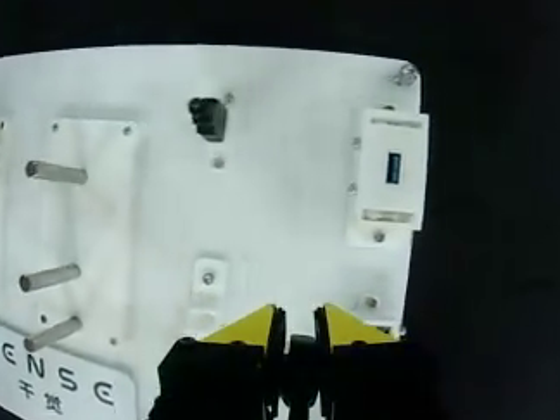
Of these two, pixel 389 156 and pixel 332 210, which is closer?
pixel 389 156

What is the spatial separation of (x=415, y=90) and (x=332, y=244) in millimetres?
82

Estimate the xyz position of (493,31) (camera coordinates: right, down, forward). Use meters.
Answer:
(0.117, -0.098, 0.160)

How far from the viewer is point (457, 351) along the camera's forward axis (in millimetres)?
163

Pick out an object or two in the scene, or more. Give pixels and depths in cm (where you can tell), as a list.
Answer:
- blue-faced socket block (391, 170): 14.0 cm
- short black Ethernet plug (296, 375)

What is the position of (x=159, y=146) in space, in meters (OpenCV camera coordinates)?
(-0.059, -0.030, 0.170)

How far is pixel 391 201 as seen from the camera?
140mm

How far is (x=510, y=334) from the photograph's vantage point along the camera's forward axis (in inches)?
6.29

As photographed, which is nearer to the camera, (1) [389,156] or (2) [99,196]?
(1) [389,156]

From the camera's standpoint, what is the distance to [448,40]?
163 millimetres

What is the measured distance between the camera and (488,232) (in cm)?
16.2

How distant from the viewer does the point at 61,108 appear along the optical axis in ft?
0.580

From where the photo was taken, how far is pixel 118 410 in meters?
0.174

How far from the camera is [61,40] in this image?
0.183 meters

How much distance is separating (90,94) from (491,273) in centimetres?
23.2

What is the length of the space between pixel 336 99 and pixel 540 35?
13.6cm

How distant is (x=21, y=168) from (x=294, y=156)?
16.4 cm
